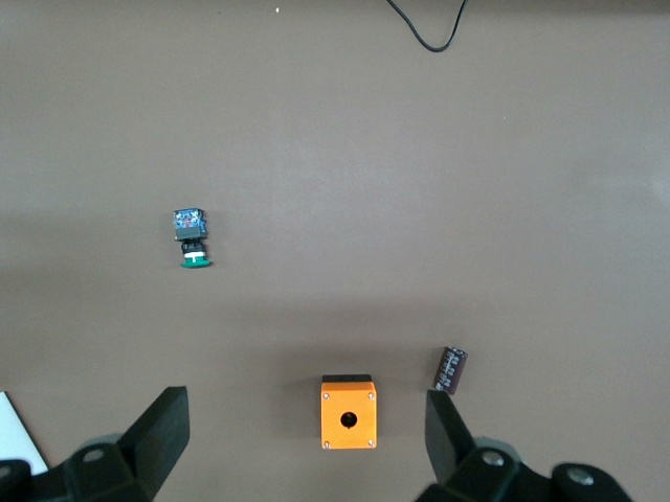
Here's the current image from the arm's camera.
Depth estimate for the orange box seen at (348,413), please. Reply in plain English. Looking through the camera, the orange box seen at (348,413) is about 54.5 centimeters away.
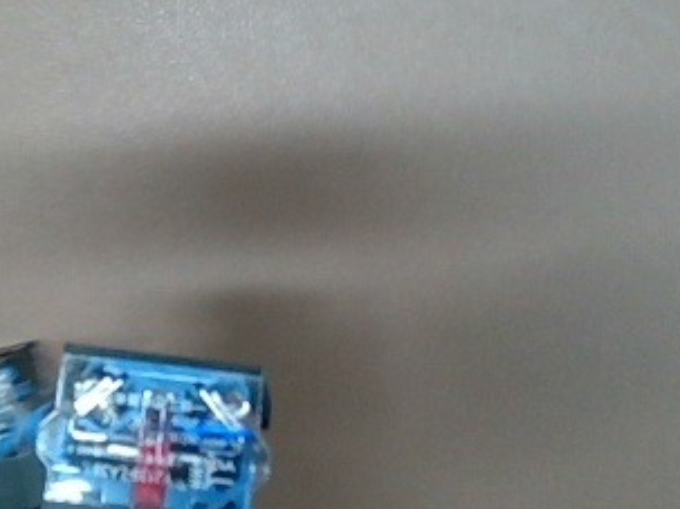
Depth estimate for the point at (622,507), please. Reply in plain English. Looking through the camera, the point at (622,507) is about 25.1 centimeters away.
